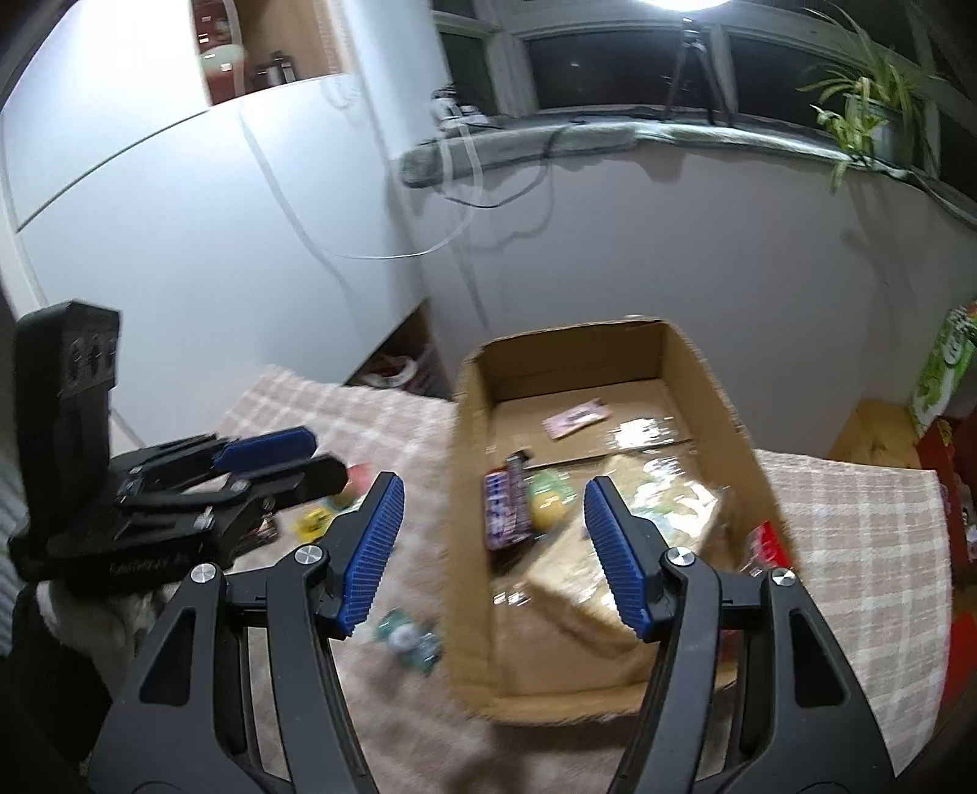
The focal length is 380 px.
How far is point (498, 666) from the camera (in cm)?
16.9
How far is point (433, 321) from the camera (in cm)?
85.7
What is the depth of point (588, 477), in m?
0.26
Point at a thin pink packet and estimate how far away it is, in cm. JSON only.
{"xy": [592, 411], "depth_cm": 29.0}
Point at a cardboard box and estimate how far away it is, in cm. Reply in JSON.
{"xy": [642, 367], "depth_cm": 30.5}
